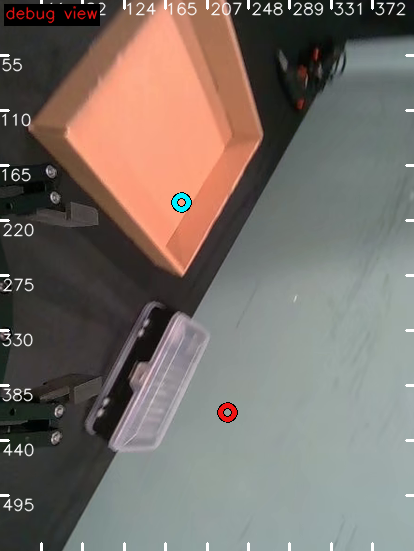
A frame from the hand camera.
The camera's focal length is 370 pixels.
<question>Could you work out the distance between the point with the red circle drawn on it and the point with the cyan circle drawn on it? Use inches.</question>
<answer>17.8</answer>
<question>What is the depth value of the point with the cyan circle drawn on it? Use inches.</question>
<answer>16.3</answer>
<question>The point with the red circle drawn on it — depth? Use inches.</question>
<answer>27.6</answer>
